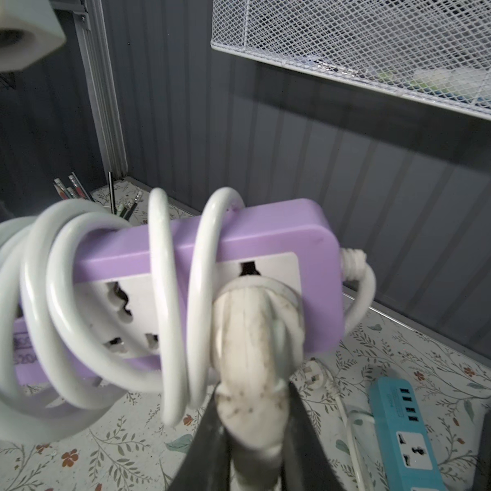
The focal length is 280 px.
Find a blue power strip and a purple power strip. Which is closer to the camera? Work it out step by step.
Blue power strip: at (406, 447), depth ≈ 32.6 cm
Purple power strip: at (289, 226), depth ≈ 8.7 cm
Compare the depths: 8.7 < 32.6
Closer to the camera: purple power strip
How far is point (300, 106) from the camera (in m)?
0.478
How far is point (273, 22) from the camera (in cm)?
33.5
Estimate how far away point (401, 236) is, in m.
0.484
